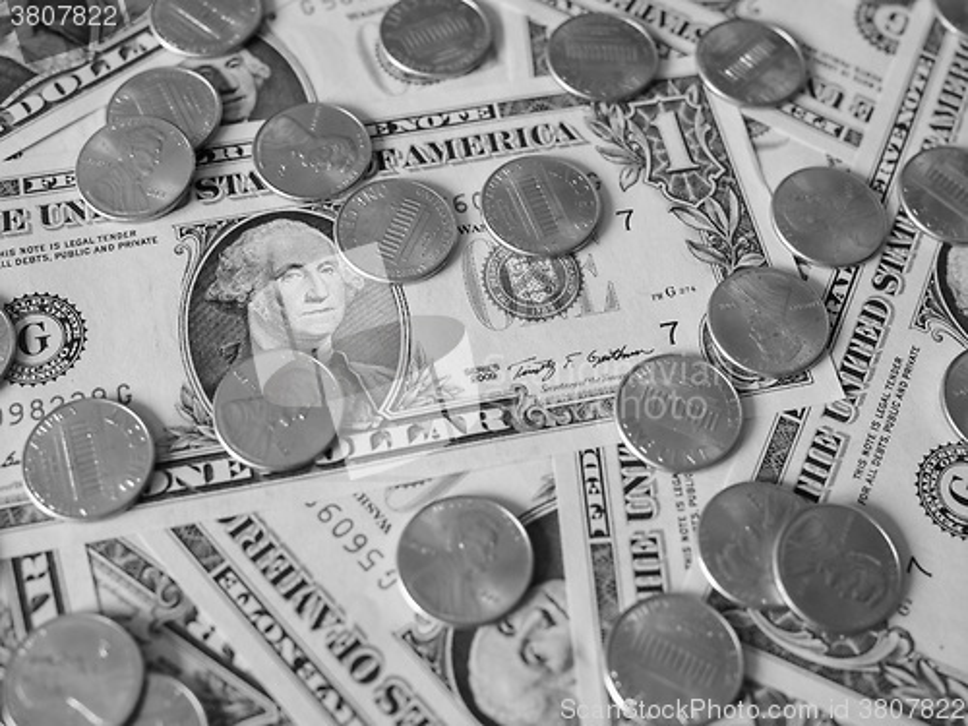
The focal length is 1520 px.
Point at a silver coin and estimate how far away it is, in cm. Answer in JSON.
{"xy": [465, 560], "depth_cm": 21.2}
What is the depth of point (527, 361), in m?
0.230
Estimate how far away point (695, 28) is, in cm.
26.1
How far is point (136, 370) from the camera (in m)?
0.226
